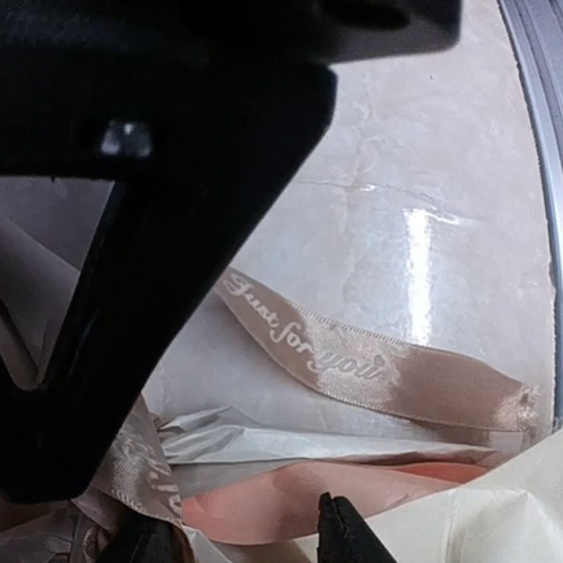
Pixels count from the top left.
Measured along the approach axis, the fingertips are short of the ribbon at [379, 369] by 6.2 cm.
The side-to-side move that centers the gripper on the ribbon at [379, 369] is 4.8 cm to the right.
